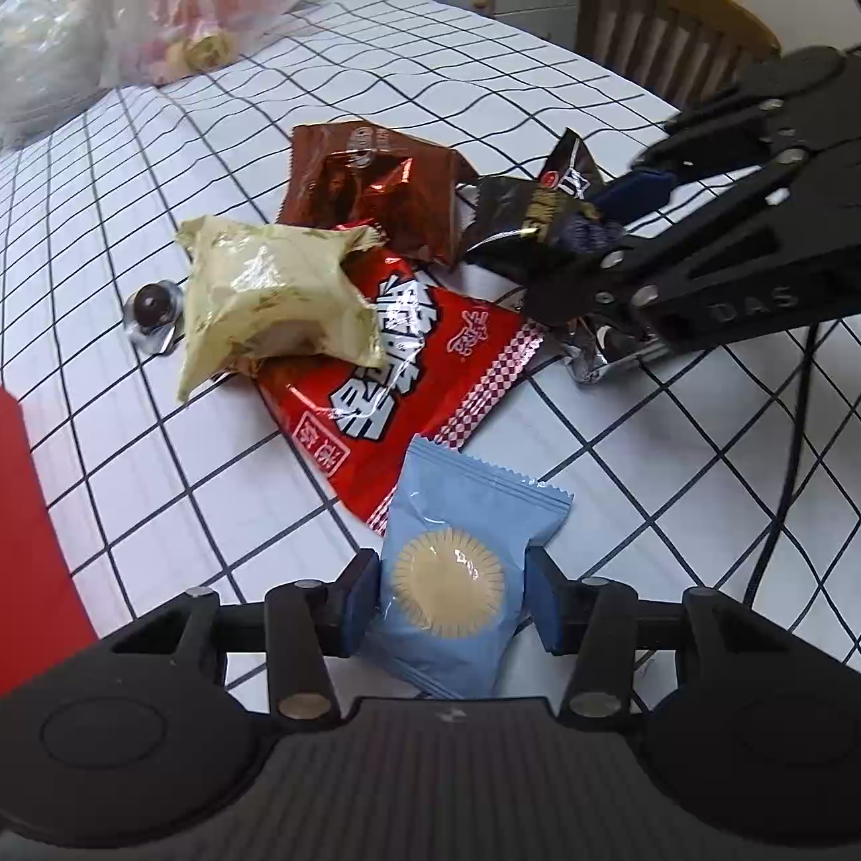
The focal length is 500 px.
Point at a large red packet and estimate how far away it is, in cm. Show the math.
Pixel: (457, 351)
Edge pixels: (316, 462), (455, 293)
Apparent size = sqrt((455 - 316)**2 + (462 - 293)**2) = 219 px
Actual size ~ 7.9 cm
Depth = focal length * actual size / apparent size = 500 * 7.9 / 219 = 18.0 cm
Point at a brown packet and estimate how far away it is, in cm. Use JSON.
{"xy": [351, 171], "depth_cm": 18.3}
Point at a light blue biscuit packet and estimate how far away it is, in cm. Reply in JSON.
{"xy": [465, 518], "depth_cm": 15.2}
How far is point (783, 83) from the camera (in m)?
0.107
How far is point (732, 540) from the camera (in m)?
0.172
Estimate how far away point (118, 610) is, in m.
0.157
